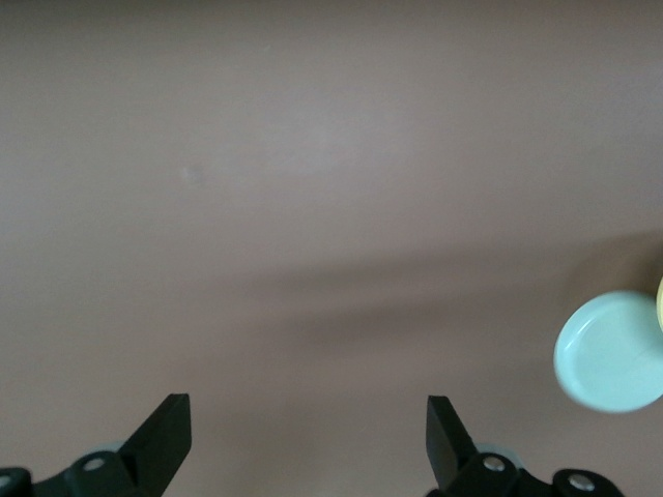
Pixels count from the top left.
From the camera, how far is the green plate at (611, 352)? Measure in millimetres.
561 mm.
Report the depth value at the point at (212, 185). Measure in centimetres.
54.7 cm.
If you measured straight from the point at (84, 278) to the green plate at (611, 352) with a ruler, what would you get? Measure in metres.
0.753 m.
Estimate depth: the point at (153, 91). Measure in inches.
20.8 in.
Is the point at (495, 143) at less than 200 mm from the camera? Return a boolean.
False
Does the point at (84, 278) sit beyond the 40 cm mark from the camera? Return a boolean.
True
